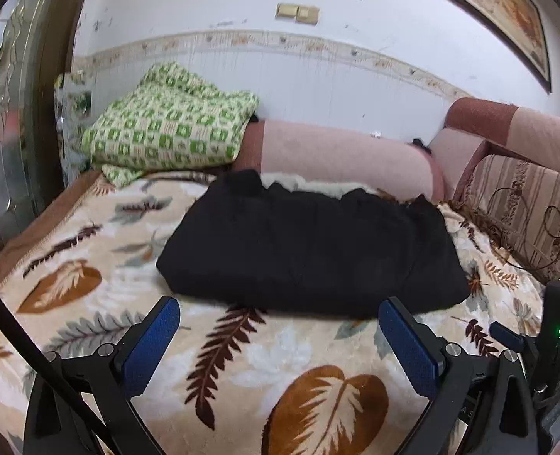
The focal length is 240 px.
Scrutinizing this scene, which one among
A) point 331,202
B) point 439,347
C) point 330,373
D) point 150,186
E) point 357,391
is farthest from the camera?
point 150,186

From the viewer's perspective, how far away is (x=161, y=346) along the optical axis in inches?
3.36

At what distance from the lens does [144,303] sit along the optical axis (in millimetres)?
259

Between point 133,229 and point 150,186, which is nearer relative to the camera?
point 133,229

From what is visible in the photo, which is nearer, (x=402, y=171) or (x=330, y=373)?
(x=330, y=373)

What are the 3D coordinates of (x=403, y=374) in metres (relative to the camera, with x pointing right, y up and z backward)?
(0.144, -0.171, -0.209)

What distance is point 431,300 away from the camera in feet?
0.934

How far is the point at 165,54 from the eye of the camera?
703 millimetres

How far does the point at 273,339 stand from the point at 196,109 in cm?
58.1

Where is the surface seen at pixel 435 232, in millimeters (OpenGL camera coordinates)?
(260, -7, -337)

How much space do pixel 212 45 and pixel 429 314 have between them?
1.085 m

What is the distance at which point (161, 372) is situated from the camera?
182mm

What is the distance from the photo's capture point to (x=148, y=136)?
1.760 feet

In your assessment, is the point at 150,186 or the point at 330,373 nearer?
the point at 330,373

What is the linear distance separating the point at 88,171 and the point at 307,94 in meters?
0.849

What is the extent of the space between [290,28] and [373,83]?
16.61 inches

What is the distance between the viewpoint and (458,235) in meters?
0.567

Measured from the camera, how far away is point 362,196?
43.4cm

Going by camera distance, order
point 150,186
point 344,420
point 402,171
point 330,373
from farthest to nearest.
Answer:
point 402,171 > point 150,186 > point 330,373 > point 344,420

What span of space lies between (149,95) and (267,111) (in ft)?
1.518

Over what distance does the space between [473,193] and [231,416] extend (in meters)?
1.004

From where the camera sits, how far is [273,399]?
0.183 metres

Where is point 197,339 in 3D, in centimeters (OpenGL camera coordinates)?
(-9.3, -12.5, -23.3)
